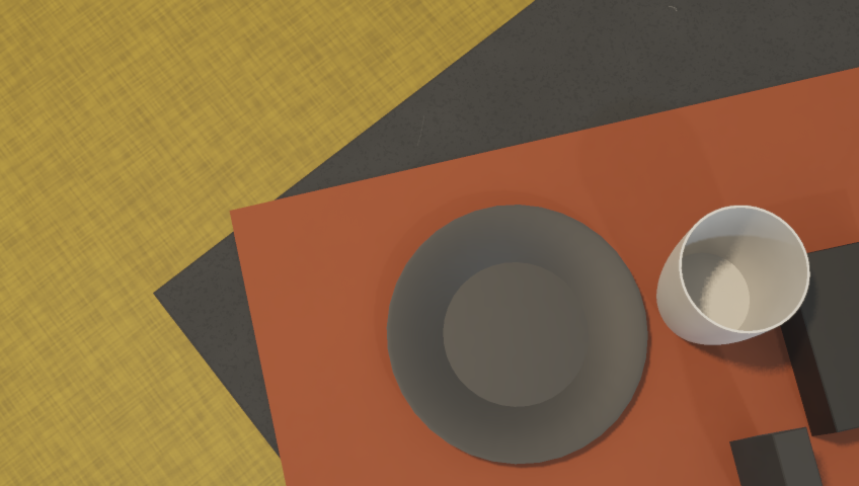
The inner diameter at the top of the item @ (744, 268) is 0.075 m.
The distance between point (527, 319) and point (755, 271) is 0.156 m.
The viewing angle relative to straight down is 12°.
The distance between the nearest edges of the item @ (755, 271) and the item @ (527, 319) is 0.010 m.
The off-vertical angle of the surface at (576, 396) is 66°.
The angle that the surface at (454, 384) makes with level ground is 24°.
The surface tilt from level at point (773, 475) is 90°.
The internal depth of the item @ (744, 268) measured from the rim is 0.101 m.
